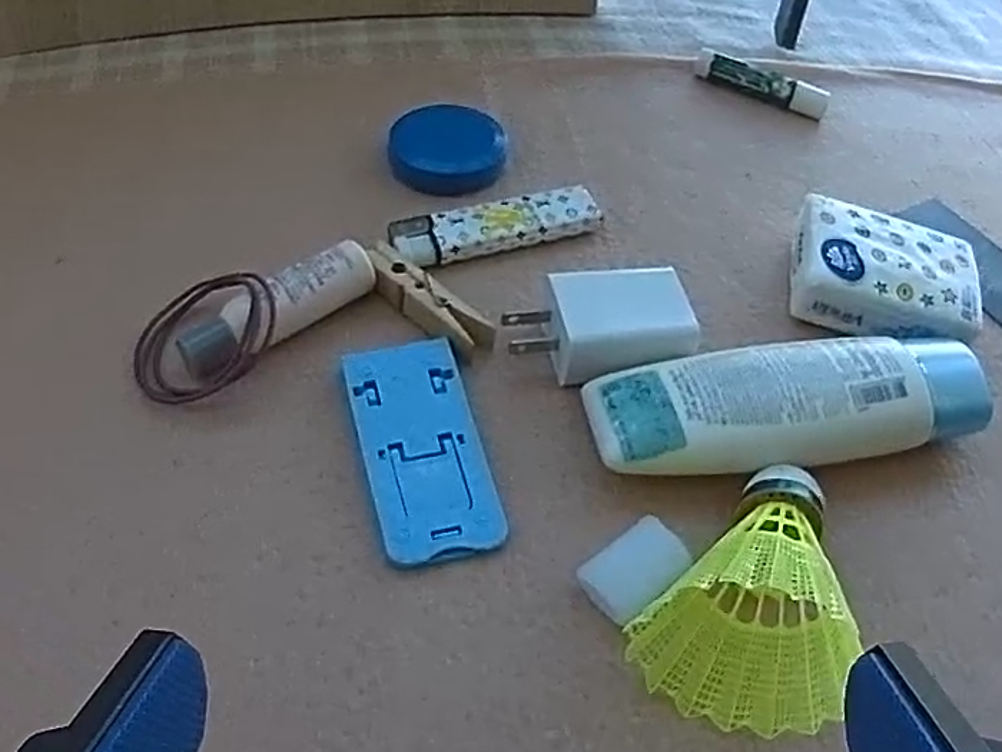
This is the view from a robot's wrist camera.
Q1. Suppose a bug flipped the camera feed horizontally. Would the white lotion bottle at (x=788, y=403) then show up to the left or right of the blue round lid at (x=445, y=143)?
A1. left

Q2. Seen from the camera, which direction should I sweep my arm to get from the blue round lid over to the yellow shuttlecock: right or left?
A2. right

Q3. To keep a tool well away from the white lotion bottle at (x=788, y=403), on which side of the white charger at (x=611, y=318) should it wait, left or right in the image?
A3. left

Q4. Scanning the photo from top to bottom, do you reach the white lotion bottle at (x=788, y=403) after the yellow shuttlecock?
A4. no

